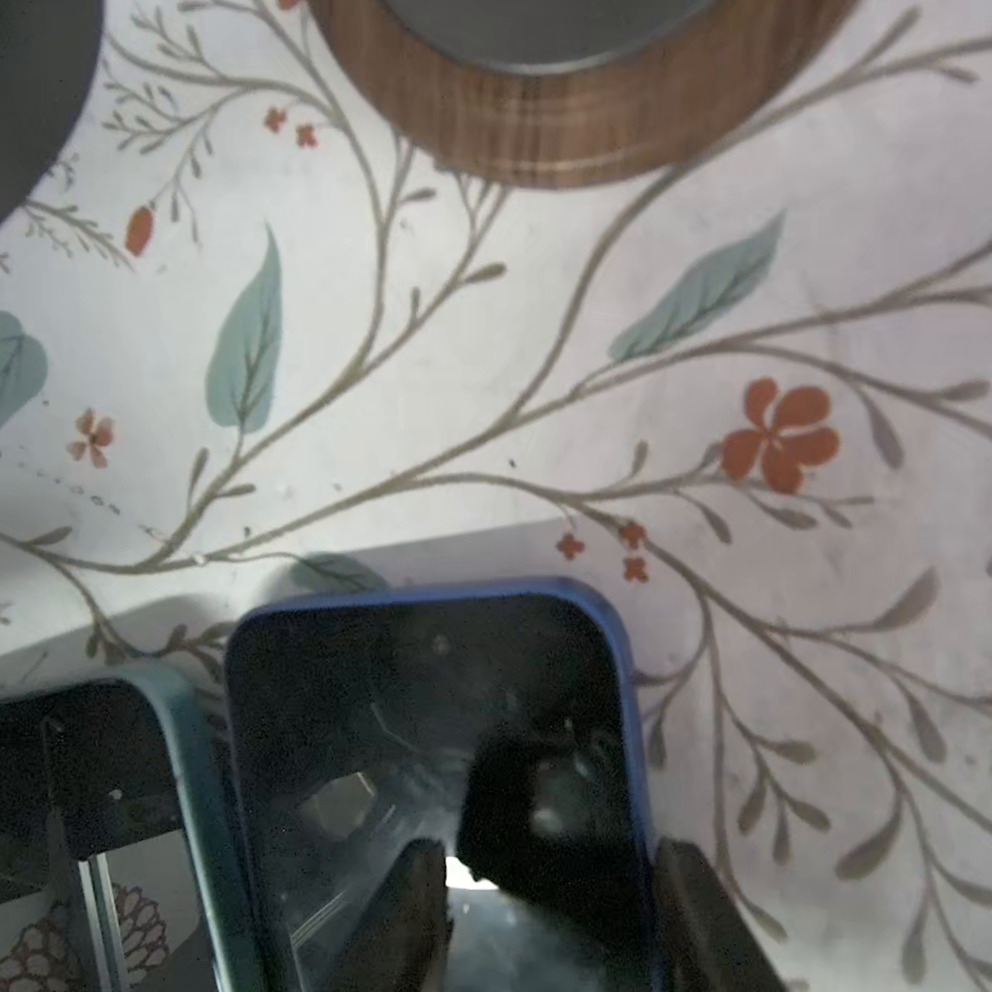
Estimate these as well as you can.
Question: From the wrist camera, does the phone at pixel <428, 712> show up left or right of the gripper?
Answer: Left.

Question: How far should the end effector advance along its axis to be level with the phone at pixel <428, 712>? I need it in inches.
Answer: 0.7 in.

